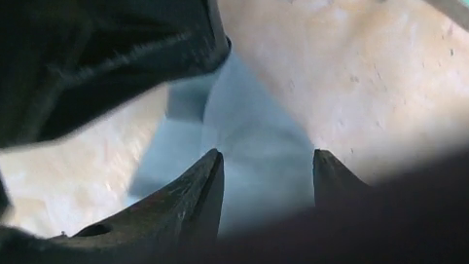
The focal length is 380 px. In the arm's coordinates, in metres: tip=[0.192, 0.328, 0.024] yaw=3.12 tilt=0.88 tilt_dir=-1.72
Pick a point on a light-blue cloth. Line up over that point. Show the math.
Light-blue cloth: at (224, 111)
Where the gripper would land: (265, 147)
Error right in the image ≈ -0.017 m
Error up in the image ≈ 0.016 m
Image right, in the arm's axes = (cos(yaw), sin(yaw)) = (cos(3.12), sin(3.12)) = (-1.000, 0.022)
Image up, in the arm's axes = (-sin(yaw), cos(yaw)) = (-0.022, -1.000)
Move = error right × image right + error up × image up = -0.017 × (-1.000, 0.022) + 0.016 × (-0.022, -1.000) = (0.017, -0.016) m
New position = tip + move = (0.192, 0.328) + (0.017, -0.016) = (0.209, 0.312) m
Distance to move = √(0.017² + (-0.016)²) = 0.023 m
Lined up already (within 0.02 m)? 0.023 ≥ 0.02, so no
